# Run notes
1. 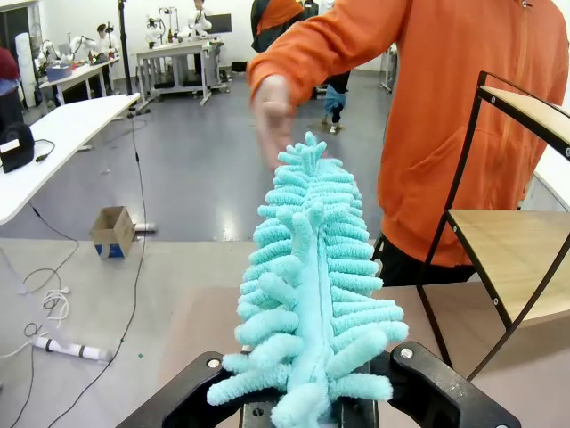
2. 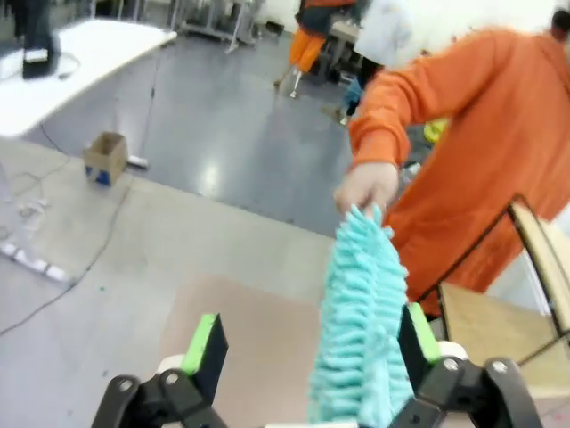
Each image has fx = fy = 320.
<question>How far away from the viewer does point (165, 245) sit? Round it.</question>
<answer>1.6 metres</answer>
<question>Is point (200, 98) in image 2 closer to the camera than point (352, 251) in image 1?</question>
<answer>No</answer>
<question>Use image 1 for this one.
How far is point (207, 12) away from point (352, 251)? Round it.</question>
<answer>6.3 metres</answer>
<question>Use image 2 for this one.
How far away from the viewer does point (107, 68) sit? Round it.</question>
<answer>1.0 metres</answer>
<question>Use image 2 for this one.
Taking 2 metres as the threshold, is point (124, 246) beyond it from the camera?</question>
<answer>No</answer>
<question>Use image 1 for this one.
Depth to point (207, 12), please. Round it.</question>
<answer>5.0 metres</answer>
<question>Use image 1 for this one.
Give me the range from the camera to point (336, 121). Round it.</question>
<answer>3.6 metres</answer>
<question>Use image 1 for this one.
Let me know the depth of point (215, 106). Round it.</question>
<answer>4.3 metres</answer>
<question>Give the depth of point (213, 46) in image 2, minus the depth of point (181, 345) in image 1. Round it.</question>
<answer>3.8 metres</answer>
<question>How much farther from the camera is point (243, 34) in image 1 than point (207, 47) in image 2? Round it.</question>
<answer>1.3 metres</answer>
